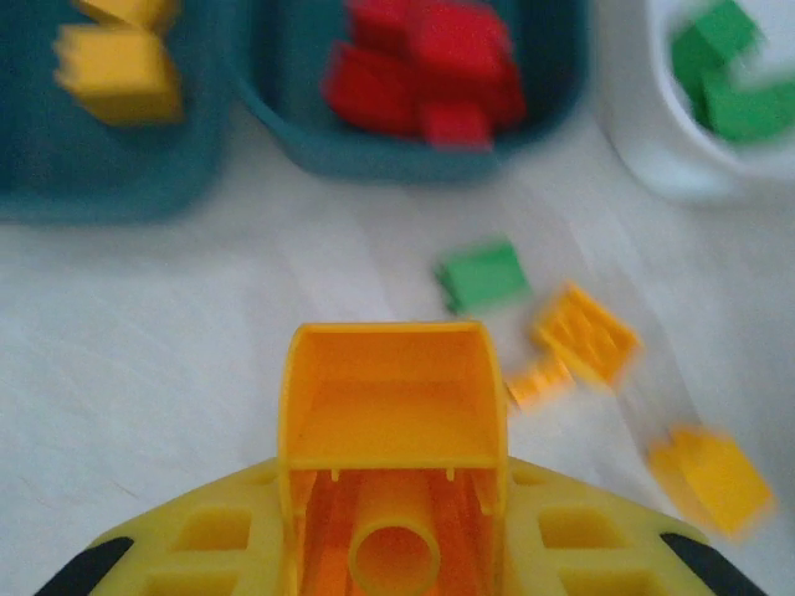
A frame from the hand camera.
Input: Going by the photo, to move the dark teal plastic bin near <282, 37> to where the square yellow plastic brick near <117, 71> is, would you go right or left?
Output: left
Input: Is the square yellow plastic brick near <117, 71> narrow enough to grasp if the fingers open to 3 inches? Write 1 for yes and 0 for no.
Output: 1
